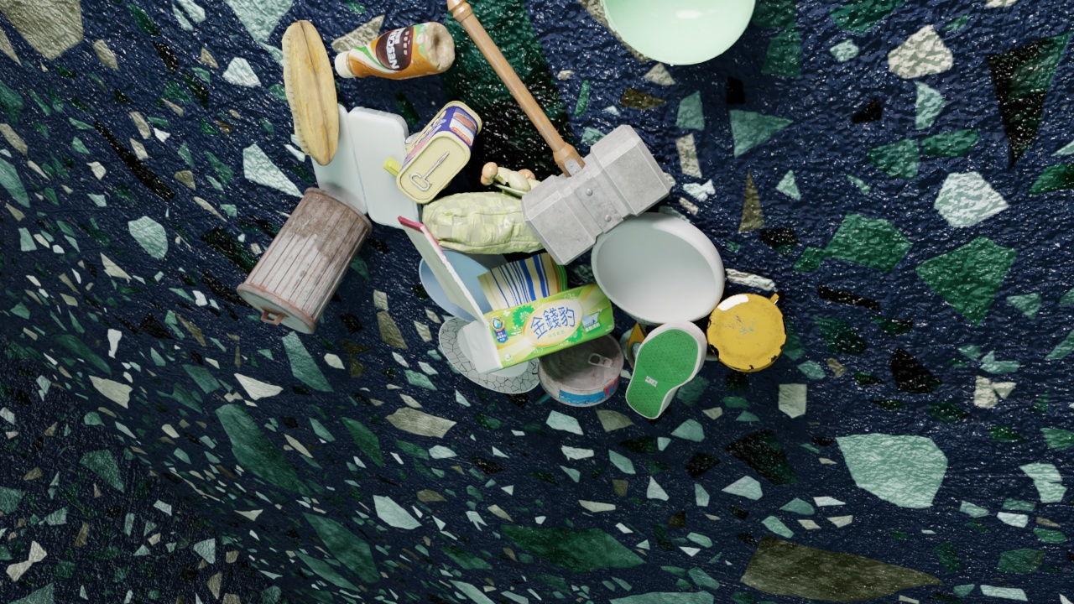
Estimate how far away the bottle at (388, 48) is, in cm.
96.6
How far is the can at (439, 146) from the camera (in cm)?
99.9
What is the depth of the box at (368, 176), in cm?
115.4
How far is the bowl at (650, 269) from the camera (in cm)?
101.4
